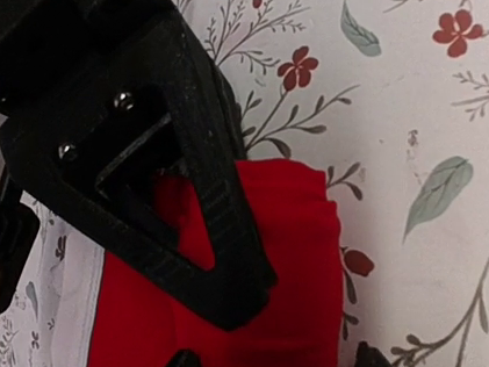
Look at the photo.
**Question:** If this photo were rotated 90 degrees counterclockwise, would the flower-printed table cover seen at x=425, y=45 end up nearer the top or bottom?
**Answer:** top

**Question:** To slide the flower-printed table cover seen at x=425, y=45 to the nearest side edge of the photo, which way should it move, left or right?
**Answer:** right

